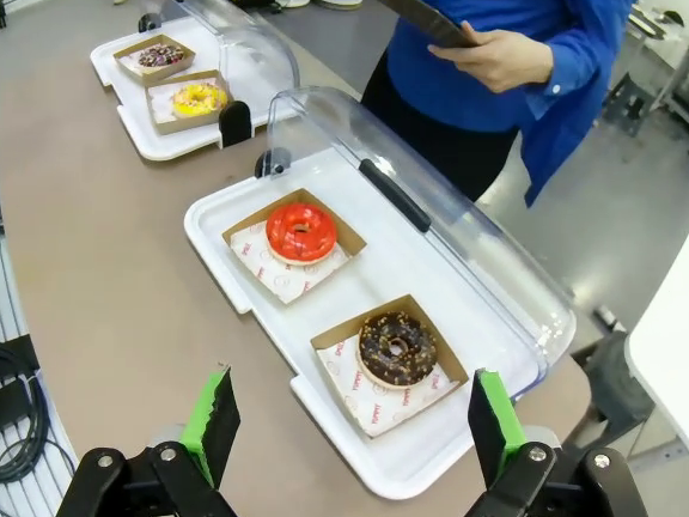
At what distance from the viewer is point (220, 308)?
0.511 m

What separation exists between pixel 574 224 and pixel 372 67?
5.095ft

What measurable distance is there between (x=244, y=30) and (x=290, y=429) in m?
0.537

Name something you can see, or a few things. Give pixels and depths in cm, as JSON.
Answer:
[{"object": "lids", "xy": [463, 239], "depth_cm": 38.7}, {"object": "dark chocolate donut", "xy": [398, 348], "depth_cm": 48.6}, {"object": "table", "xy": [105, 300], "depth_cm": 48.8}, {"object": "glossy red donut", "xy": [302, 230], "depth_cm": 55.4}, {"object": "serving trays", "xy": [439, 442], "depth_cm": 44.3}]

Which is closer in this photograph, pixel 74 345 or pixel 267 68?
pixel 74 345

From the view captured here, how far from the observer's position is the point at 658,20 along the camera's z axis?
2.371 m

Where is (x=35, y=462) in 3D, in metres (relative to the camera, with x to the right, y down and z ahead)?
(-0.451, 0.296, 0.464)

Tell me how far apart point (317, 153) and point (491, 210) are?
5.209ft

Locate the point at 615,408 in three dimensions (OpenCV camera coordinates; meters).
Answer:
(0.847, 0.467, 1.109)

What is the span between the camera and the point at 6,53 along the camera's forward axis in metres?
2.081

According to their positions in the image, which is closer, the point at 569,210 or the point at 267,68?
the point at 267,68

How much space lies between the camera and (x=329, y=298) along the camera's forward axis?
0.539 meters

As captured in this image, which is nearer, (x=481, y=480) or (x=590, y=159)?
(x=481, y=480)

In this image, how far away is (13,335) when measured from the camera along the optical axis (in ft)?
1.850

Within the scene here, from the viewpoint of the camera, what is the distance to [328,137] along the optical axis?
0.441 metres

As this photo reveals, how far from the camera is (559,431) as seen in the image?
48.5 centimetres

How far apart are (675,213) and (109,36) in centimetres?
401.0

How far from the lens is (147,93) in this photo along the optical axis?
2.246ft
